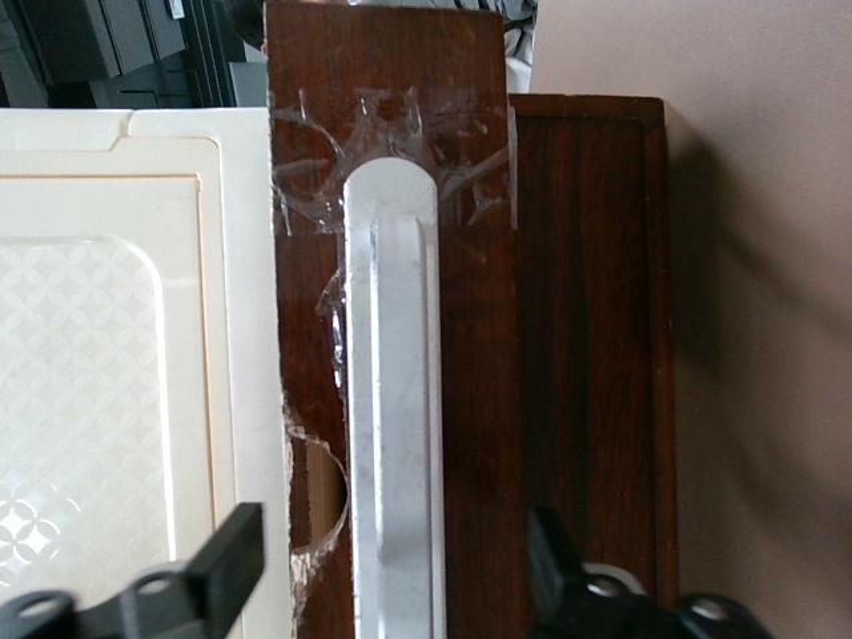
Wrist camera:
tool tip to the long white bar handle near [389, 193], distance please
Tell me briefly.
=> About 9.2 centimetres from the long white bar handle.
